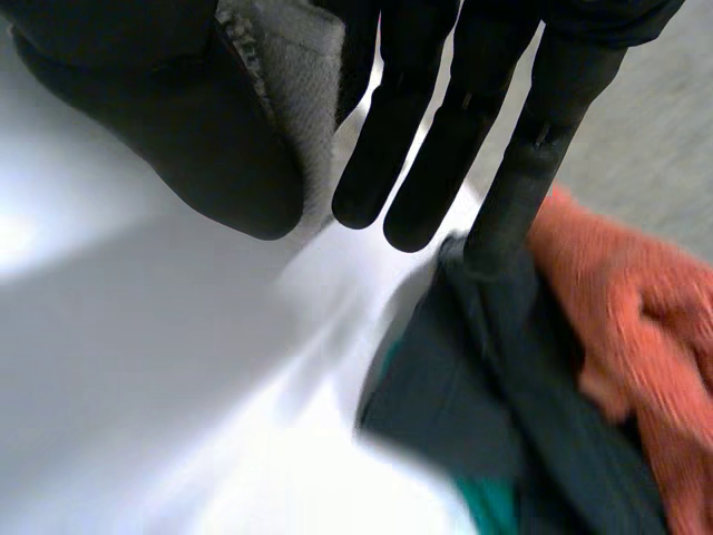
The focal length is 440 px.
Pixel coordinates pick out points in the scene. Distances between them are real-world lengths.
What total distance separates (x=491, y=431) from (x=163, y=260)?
172 mm

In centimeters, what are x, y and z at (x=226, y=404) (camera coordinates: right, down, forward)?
(-5.2, 5.8, 18.2)

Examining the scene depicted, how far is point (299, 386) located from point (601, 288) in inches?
5.42

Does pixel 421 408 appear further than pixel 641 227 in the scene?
No

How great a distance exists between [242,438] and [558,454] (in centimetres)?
14.3

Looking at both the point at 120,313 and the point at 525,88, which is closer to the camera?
the point at 120,313

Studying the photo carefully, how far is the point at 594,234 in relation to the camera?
19.6cm

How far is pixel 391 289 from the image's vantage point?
0.312m

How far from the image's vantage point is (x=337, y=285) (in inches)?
10.73

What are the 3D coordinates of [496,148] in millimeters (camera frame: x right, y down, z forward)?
(189, -151, 576)

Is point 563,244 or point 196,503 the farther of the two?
point 563,244

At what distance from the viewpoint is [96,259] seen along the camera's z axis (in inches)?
6.72

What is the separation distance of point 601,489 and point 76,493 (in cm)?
21.1

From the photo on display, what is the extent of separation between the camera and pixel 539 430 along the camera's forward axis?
204 millimetres

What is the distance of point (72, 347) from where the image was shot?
0.153 meters

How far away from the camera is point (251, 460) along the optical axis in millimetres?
179

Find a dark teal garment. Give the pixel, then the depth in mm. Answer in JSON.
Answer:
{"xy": [479, 390], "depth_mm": 216}

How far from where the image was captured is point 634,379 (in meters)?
0.166

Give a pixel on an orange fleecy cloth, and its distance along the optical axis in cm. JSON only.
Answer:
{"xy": [624, 323], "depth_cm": 15.6}
